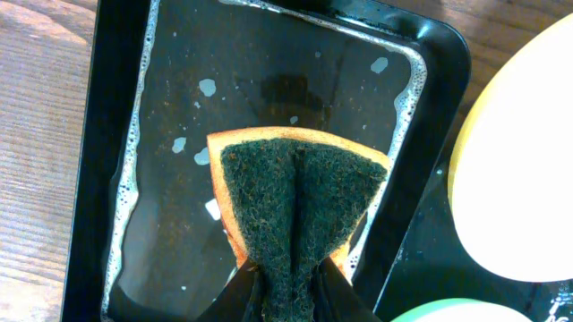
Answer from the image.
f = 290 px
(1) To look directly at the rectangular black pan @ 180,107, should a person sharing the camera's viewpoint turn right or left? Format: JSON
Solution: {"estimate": "left"}
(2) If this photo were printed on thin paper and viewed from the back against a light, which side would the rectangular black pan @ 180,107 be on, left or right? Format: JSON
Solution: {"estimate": "right"}
